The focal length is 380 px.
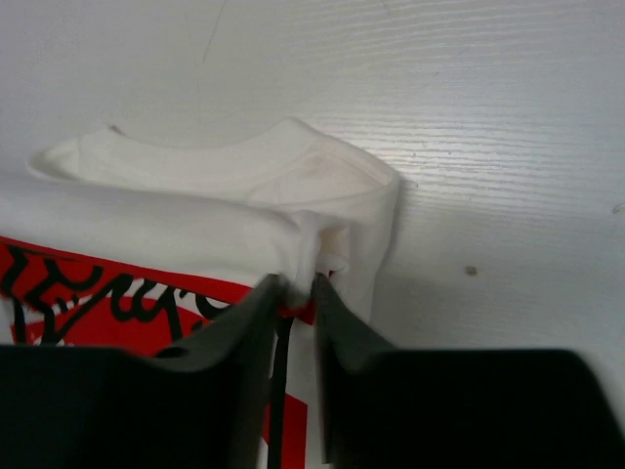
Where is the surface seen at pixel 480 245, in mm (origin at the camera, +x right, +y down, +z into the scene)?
(91, 3, 205)

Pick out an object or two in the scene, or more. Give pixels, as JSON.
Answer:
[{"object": "shirt", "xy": [216, 195]}]

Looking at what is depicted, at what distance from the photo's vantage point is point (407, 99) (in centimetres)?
21.0

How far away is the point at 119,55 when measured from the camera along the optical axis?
271 millimetres

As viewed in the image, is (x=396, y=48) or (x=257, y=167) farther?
(x=257, y=167)

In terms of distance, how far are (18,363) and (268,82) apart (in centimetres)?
23.0

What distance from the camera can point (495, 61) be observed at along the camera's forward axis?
0.195 meters

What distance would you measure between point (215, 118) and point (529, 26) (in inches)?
7.27

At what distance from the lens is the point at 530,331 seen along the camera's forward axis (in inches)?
7.92

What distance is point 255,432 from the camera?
8.4cm

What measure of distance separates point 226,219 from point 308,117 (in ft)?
0.287

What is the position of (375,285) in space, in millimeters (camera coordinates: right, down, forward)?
(37, 27, 226)

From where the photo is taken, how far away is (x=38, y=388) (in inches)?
1.24

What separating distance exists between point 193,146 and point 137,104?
0.057 m

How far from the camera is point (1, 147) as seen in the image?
31.9cm

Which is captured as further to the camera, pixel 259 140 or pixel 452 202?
pixel 259 140

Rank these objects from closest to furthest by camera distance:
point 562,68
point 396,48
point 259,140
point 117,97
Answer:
point 562,68
point 396,48
point 259,140
point 117,97

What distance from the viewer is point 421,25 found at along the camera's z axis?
205 mm
